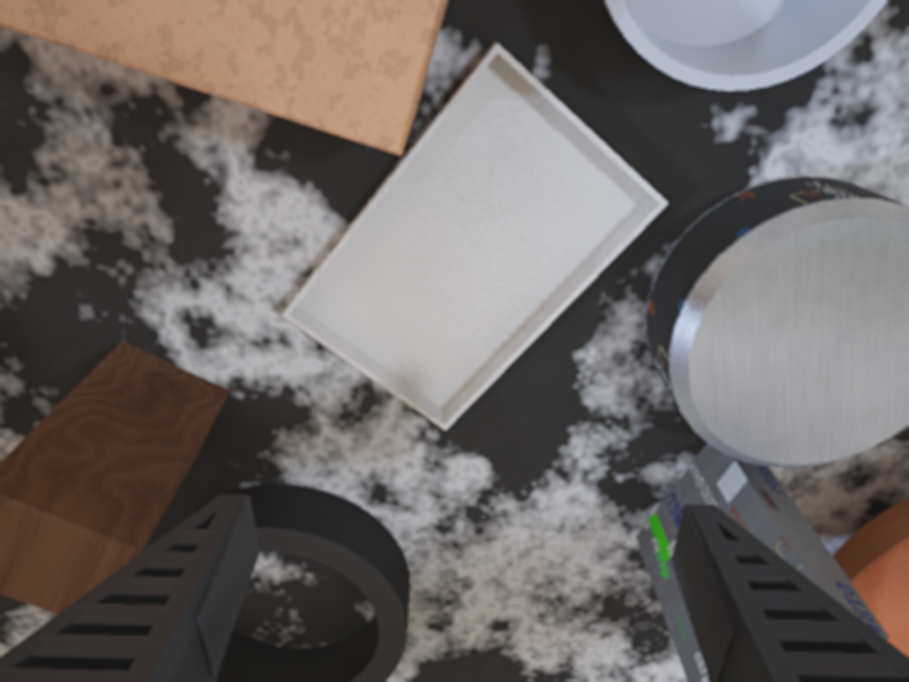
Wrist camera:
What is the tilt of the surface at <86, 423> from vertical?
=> 0 degrees
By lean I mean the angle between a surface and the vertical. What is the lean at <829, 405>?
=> 90 degrees
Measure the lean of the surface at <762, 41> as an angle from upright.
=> 14 degrees
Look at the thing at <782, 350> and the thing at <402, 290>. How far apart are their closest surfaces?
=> 0.5 inches
